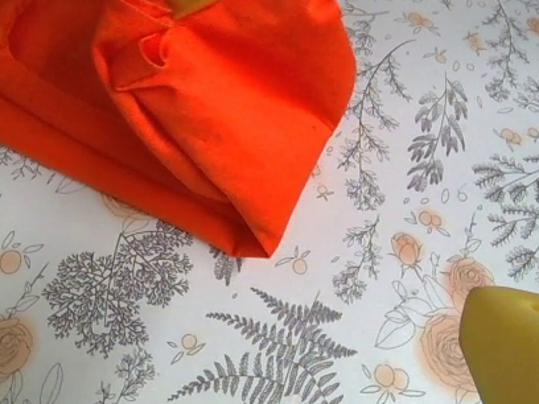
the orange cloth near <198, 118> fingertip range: 15.3 centimetres
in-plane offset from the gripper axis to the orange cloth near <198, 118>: left: 0.2 centimetres / down: 3.0 centimetres
